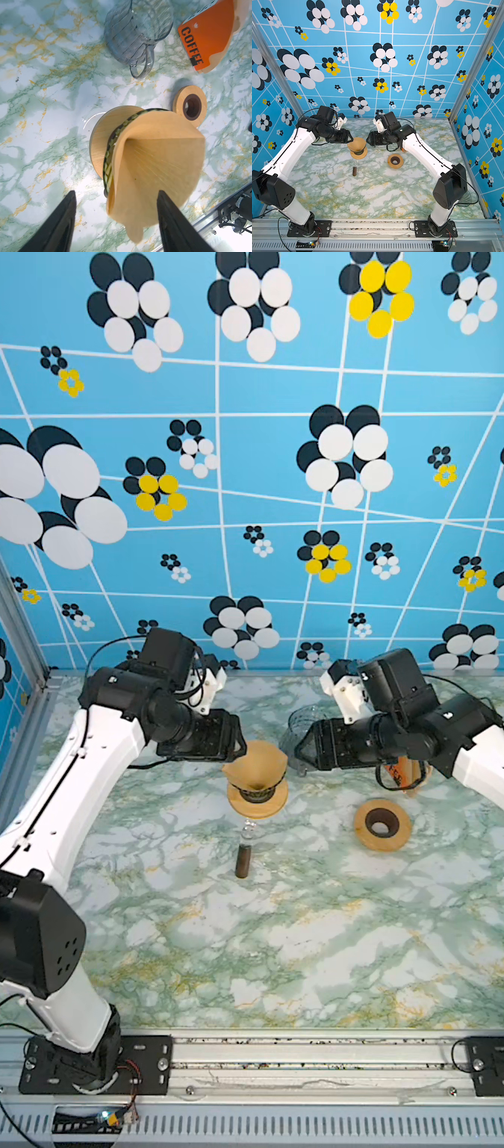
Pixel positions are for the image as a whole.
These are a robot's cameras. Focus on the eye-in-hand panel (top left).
**Question:** The gripper tips — how far from the orange coffee filter pack at pixel <208, 33>? Measure in centimetres. Tell me briefly.
**Answer:** The fingertips are 34.6 centimeters from the orange coffee filter pack at pixel <208, 33>.

**Question:** Compute the distance along the gripper's forward axis from the finger tips to the tan paper coffee filter at pixel <157, 157>. Measure in centimetres. Tell me briefly.
**Answer:** 6.4 centimeters along the approach axis.

**Question:** Is the gripper's aim off the tan paper coffee filter at pixel <157, 157> by no more than 2 centimeters? (yes/no)
**Answer:** no

